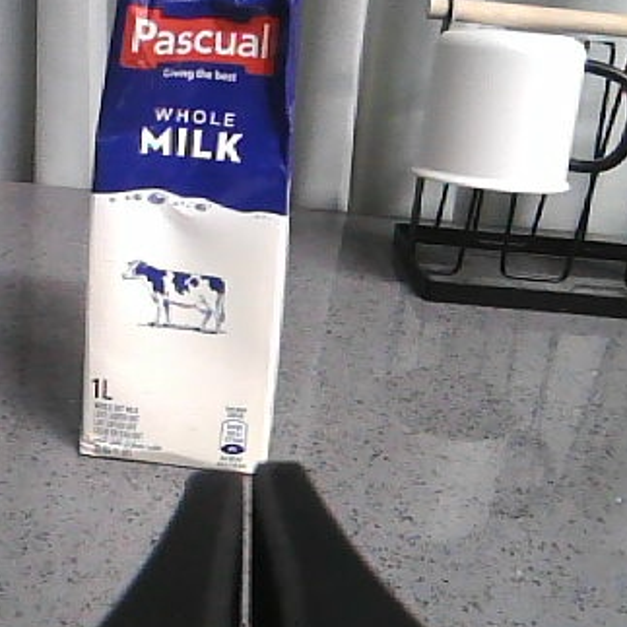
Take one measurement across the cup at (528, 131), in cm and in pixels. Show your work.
Actual span ≈ 8.9 cm
Edges: (518, 193), (546, 35)
Apparent span = √((546 - 518)² + (193 - 35)²) = 160 px
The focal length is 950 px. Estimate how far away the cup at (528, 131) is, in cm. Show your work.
Distance = focal length · actual span / apparent span = 950 · 8.9 / 160 = 52.8 cm
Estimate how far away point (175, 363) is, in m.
0.36
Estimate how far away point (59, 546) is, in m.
0.32
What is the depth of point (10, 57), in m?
0.76
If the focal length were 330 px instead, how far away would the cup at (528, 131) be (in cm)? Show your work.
Distance = focal length · actual span / apparent span = 330 · 8.9 / 160 = 18.4 cm
